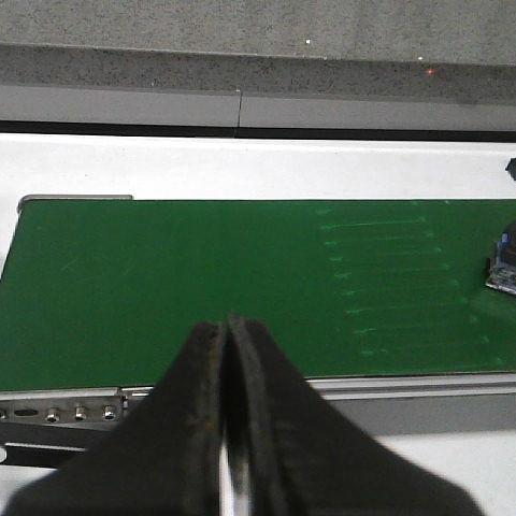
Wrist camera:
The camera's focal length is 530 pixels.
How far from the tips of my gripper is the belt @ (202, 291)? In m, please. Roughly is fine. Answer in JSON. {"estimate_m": 0.21}
